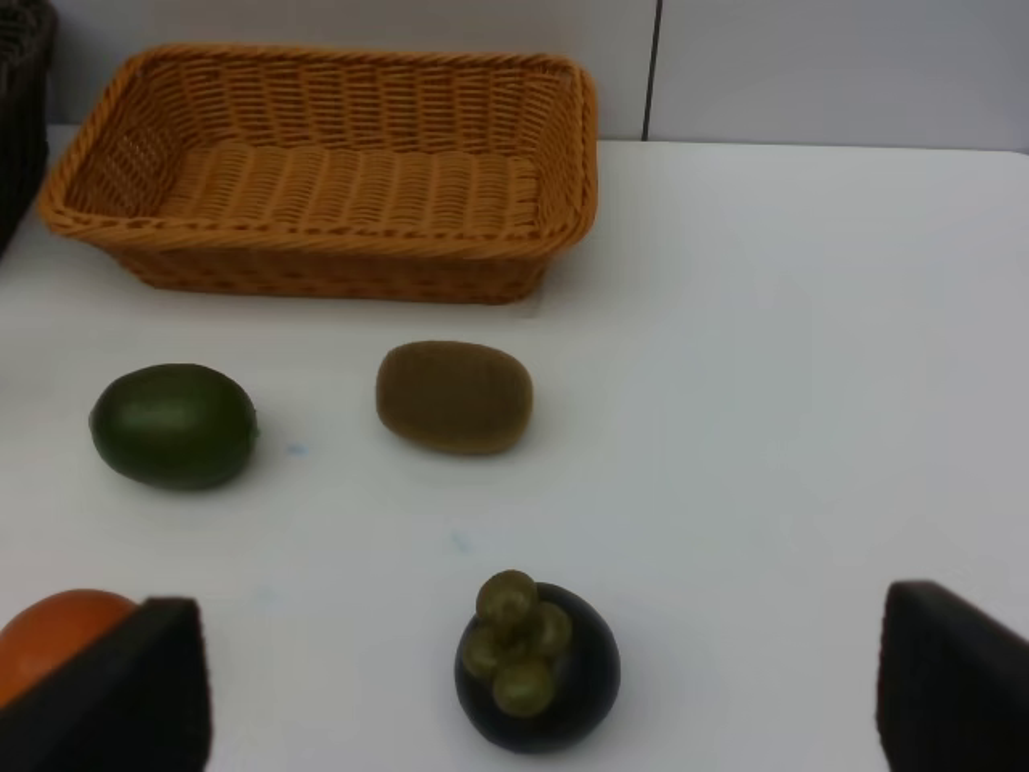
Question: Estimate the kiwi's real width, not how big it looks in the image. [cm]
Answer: 7.5

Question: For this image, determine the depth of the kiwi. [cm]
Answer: 45.6

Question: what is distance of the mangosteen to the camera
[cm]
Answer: 34.8

